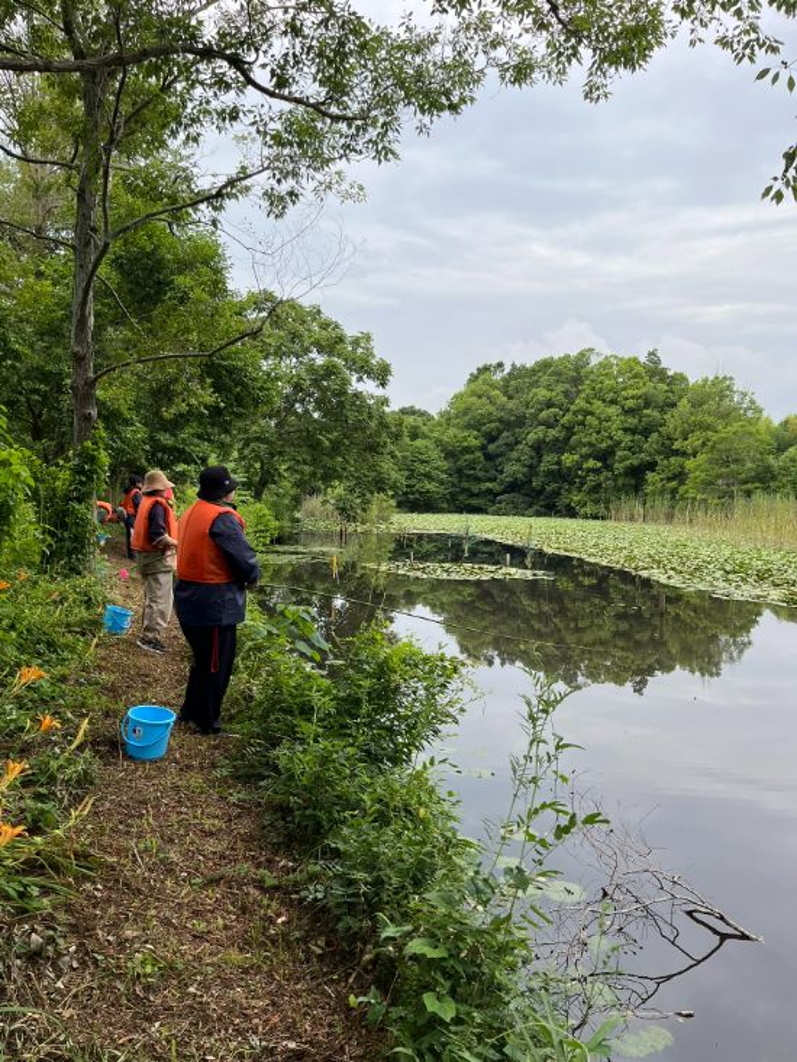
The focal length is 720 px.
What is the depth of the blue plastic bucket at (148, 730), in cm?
390.8
